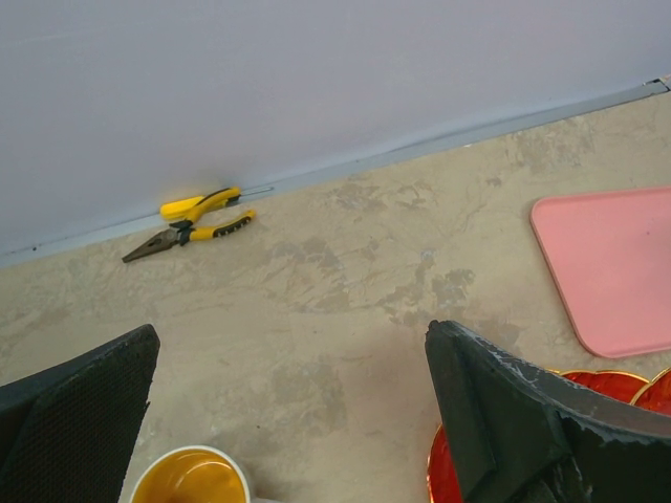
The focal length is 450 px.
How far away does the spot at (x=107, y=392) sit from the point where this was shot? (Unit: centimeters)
10.6cm
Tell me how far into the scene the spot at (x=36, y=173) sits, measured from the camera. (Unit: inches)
17.8in
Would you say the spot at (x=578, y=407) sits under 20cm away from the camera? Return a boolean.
true
